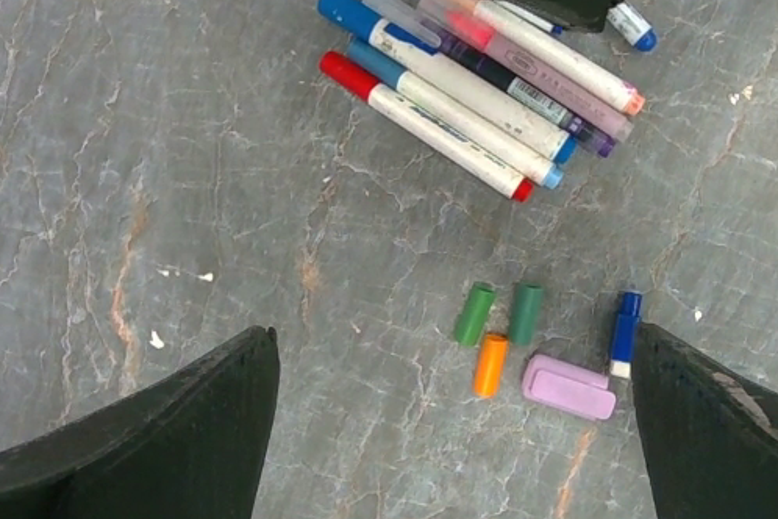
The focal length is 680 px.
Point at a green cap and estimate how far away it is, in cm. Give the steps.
Position in the image: (471, 322)
Edges: (461, 345), (487, 285)
Size in the image = sqrt((487 - 461)^2 + (345 - 285)^2) = 65 px
Actual size ≈ 3.4 cm
Depth = focal length * actual size / size in the image = 680 * 3.4 / 65 = 35.6 cm
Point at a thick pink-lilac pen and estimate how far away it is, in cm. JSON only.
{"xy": [461, 24], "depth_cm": 32.2}
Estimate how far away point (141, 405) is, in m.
0.097
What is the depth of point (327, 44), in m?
0.342
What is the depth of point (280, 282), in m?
0.359
